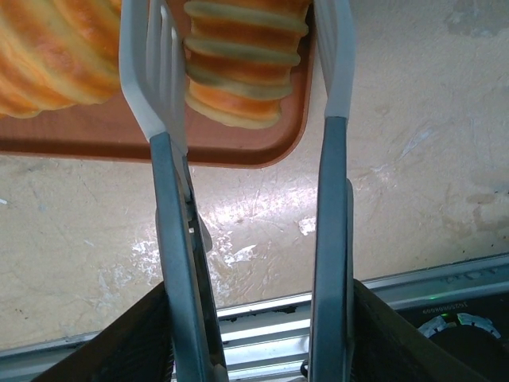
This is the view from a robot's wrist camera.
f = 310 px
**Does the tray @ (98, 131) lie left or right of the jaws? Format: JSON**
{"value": "left"}

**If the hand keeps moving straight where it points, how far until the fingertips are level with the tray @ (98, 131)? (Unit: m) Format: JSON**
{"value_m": 0.136}

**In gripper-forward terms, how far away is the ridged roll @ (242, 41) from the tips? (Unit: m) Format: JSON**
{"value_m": 0.093}

